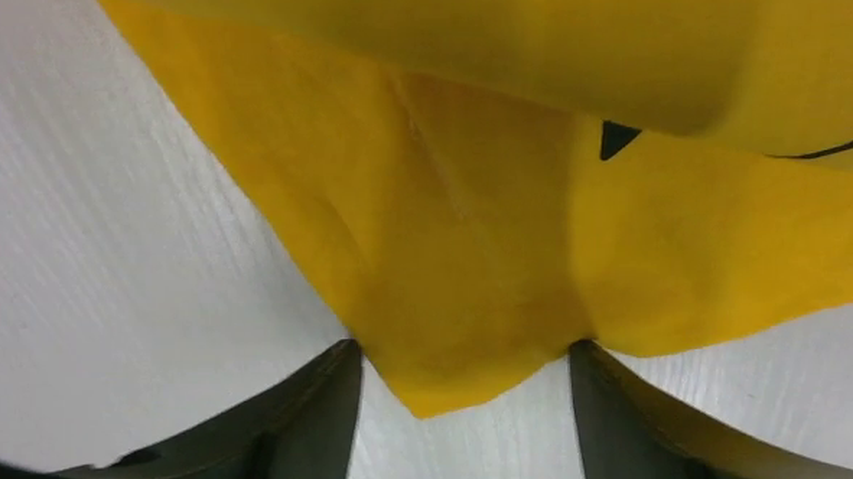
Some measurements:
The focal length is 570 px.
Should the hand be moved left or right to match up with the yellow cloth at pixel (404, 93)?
left

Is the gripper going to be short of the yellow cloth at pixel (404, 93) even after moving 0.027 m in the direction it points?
No

